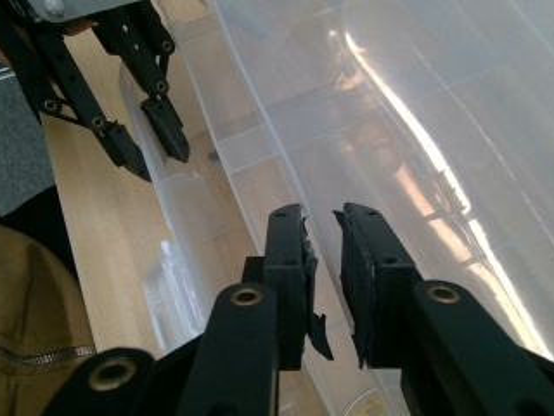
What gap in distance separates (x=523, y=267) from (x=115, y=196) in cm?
30.9

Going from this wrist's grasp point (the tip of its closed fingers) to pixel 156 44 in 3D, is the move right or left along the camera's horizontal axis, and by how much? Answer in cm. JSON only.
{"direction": "left", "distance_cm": 7.9}

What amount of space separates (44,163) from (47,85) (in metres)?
0.98

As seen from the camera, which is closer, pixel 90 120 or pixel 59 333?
pixel 90 120

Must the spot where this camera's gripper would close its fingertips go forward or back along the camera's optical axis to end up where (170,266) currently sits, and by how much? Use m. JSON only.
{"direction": "forward", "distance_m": 0.074}

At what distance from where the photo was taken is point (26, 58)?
0.618ft

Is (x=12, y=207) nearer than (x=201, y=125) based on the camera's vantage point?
No

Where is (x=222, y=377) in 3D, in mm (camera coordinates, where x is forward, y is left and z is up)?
(53, 8, -24)

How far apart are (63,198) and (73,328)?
0.10 m

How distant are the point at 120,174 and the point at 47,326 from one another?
132 mm

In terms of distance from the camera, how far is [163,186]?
19.8cm

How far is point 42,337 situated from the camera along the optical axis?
295 millimetres

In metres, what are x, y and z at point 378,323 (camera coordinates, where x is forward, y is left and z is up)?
(0.077, -0.021, -0.024)

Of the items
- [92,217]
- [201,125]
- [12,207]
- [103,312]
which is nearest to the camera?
[103,312]

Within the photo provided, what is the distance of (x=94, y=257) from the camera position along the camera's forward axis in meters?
0.29

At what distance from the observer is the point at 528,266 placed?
250 millimetres

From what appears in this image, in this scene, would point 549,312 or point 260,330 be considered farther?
point 549,312

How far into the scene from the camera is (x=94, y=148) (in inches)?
12.81

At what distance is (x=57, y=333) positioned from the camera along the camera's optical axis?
0.30 metres

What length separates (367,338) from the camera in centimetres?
7.9

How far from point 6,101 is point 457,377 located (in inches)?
53.94

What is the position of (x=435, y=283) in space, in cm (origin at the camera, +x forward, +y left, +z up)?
(7.2, -3.1, -1.5)

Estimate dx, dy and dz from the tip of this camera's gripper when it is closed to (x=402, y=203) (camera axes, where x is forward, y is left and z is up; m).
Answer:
(0.165, -0.080, 0.010)

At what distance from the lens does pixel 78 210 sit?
0.30 metres

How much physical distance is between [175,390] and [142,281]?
0.23m

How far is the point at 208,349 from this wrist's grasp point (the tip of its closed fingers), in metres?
0.06

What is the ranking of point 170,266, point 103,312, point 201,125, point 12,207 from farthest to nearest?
point 12,207, point 201,125, point 103,312, point 170,266
